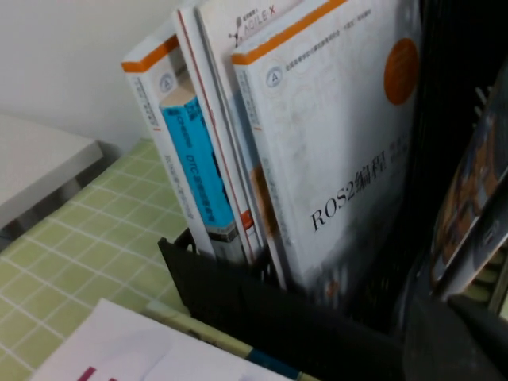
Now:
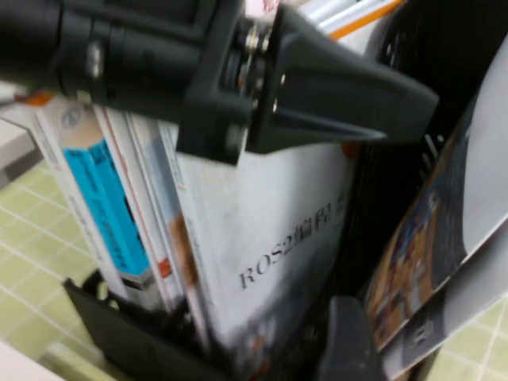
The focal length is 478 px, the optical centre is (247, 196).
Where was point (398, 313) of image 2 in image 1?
[467, 217]
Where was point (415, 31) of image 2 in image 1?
out of view
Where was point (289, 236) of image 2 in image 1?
[351, 182]
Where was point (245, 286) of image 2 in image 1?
[317, 227]
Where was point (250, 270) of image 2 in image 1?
[320, 212]
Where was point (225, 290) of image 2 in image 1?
[302, 230]
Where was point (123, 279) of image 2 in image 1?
[210, 233]
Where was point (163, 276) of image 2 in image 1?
[245, 228]
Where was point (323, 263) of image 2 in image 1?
[385, 216]
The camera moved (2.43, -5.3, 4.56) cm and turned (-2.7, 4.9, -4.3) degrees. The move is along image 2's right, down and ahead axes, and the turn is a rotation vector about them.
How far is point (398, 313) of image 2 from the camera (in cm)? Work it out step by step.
Match in image 1: (467, 217)
Lens distortion: small
Corrected for the turn = (467, 217) rotated by (2.7, -4.9, 4.3) degrees = (418, 208)
Shift in y = 208 - 313 = -105 px
Pixels from centre = 208 - 196 = 12 px
Depth = (focal length × move down - pixels from centre × move ahead) / shift = (478 × (-5.3) - 12 × 4.56) / (-105) = (-2533.4 - 54.72) / (-105) = -2588.12 / (-105) = 24.6 cm
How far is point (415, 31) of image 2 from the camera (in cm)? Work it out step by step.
Match in image 1: out of view, so can't triangulate
Estimated depth ≈ 35.5 cm
